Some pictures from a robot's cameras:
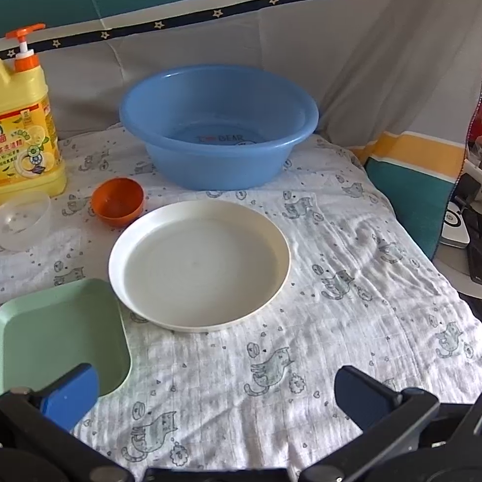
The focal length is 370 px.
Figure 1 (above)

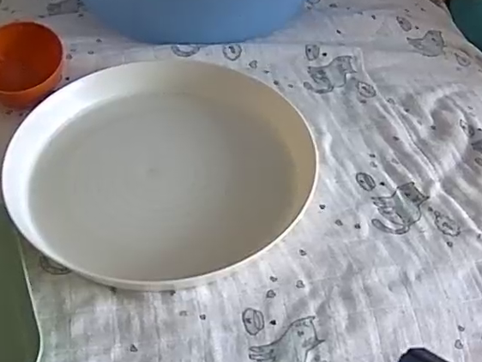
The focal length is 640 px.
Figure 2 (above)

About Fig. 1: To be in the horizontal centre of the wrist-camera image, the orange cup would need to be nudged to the right.
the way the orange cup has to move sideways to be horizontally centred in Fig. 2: right.
